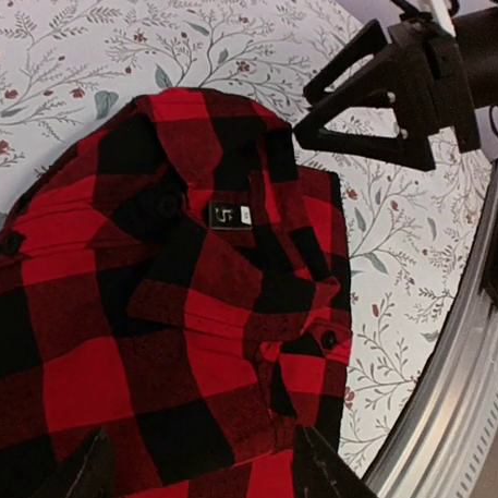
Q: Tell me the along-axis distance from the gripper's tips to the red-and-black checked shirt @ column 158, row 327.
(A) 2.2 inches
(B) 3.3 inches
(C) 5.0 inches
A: (B)
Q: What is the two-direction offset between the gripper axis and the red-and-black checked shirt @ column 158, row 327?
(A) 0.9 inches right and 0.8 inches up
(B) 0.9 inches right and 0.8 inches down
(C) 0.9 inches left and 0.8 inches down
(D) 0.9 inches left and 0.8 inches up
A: (C)
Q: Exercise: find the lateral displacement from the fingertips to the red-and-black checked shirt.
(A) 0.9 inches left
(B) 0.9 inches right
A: (A)
